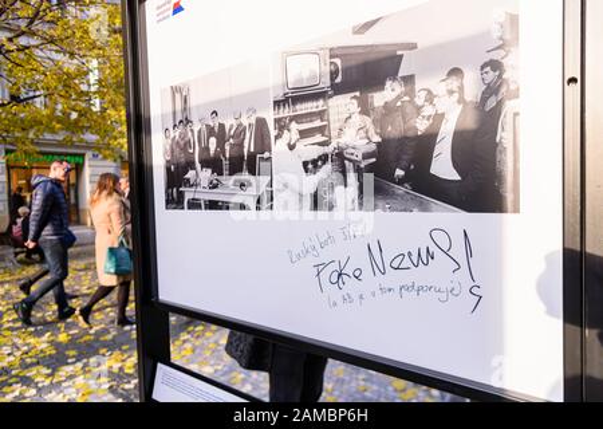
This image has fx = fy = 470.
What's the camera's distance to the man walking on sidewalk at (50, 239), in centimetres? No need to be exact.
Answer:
Approximately 445 cm
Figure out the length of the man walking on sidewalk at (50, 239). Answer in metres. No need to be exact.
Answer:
Approximately 1.52 m
